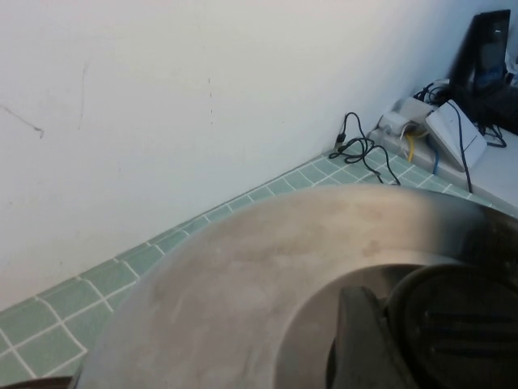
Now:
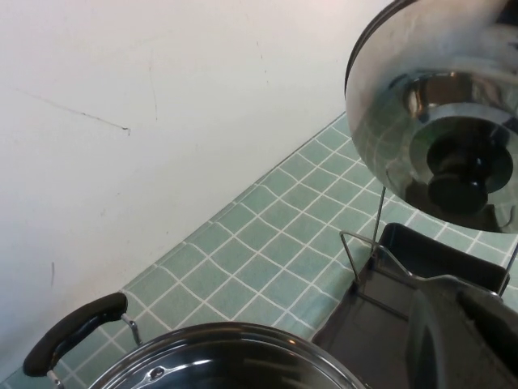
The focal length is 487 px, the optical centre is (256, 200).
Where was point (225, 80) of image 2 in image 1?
[167, 107]
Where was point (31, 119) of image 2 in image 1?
out of view
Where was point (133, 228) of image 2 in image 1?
[19, 247]
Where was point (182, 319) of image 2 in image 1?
[54, 369]
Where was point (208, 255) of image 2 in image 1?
[104, 297]
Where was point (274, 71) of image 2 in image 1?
[220, 113]
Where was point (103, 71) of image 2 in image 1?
[27, 55]
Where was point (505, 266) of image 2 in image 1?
hidden
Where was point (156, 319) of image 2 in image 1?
[22, 363]
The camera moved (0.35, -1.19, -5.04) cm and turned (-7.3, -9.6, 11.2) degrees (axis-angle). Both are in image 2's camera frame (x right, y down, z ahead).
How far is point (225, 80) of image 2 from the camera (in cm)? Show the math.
Match in image 1: (167, 107)
Lens distortion: small
Corrected for the turn = (167, 107) rotated by (7.3, 9.6, -11.2) degrees = (225, 55)
Shift in y = 55 - 80 = -25 px
Pixels from centre = 55 - 200 = -145 px
Depth = (focal length · move down - pixels from centre · move ahead) / shift = (487 · (-1.19) - (-145) · (-5.04)) / (-25) = (-579.53 - 730.8) / (-25) = -1310.33 / (-25) = 52.4 cm
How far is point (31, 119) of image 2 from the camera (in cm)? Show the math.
Match in image 1: out of view, so can't triangulate
Depth ≈ 36.6 cm
